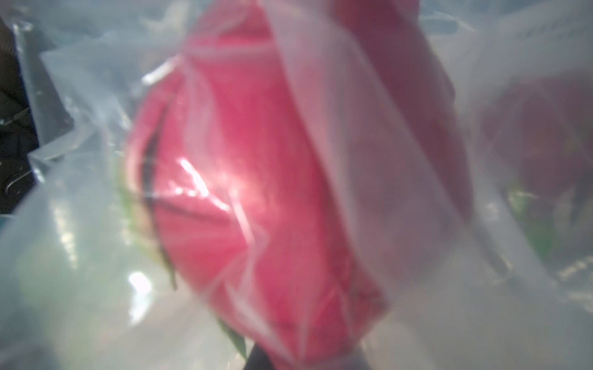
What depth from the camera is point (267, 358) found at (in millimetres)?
66
